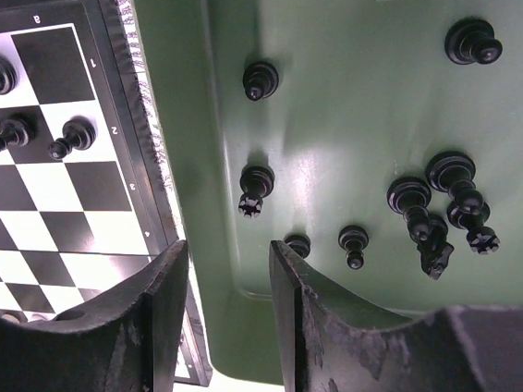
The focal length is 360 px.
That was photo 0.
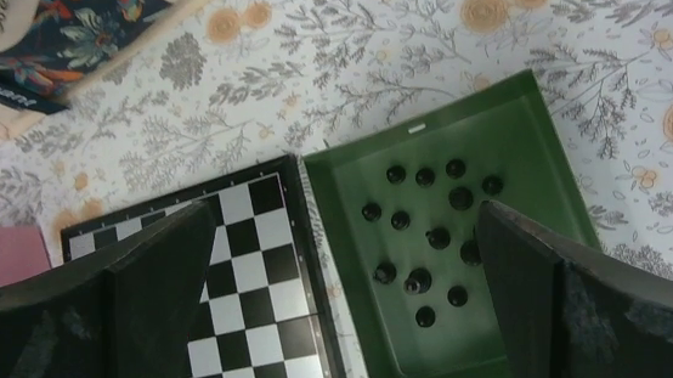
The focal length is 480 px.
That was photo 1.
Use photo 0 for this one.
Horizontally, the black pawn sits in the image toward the left.
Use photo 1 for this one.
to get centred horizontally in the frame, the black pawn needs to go left.
